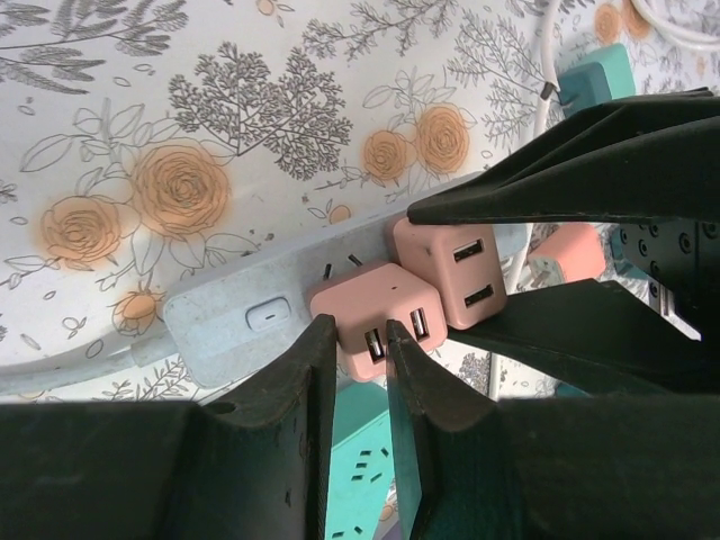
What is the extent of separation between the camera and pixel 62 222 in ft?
0.558

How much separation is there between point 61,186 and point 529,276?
0.278 metres

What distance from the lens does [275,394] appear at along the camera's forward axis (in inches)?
3.27

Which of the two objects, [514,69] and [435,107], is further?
[514,69]

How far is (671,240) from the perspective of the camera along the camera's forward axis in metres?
0.137

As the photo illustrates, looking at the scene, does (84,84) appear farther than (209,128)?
No

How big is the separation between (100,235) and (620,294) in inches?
8.07

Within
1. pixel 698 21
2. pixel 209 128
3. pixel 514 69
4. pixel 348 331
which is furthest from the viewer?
pixel 698 21

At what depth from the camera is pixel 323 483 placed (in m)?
0.103

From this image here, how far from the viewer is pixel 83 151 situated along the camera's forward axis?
170 mm

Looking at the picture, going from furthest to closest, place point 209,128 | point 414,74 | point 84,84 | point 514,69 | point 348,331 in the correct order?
point 514,69 > point 414,74 > point 209,128 > point 84,84 > point 348,331

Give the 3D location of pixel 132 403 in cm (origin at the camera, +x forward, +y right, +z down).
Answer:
(3.5, -1.8, 1.1)

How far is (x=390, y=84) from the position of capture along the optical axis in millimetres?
234

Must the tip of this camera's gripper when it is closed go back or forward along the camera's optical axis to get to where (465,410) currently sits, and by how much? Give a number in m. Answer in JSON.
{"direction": "back", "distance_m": 0.077}

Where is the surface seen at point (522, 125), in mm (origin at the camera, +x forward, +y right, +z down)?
(287, 109, -95)

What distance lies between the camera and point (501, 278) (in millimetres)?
167

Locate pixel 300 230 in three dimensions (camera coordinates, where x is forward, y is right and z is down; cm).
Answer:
(22.0, -2.7, -2.0)

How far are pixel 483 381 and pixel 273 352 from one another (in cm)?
17.4

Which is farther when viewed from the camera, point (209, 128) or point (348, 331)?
point (209, 128)

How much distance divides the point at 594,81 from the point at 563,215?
0.700 ft

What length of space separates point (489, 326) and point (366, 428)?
86 millimetres

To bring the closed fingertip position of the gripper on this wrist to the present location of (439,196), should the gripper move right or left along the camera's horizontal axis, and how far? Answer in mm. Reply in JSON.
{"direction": "right", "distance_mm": 30}

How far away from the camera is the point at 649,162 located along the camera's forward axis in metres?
0.098

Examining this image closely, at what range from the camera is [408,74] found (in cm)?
23.9

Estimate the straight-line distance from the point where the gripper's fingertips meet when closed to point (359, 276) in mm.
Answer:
29

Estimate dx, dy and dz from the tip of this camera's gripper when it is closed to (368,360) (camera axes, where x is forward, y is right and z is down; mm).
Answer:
(2, 3, 12)

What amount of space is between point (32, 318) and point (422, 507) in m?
0.172
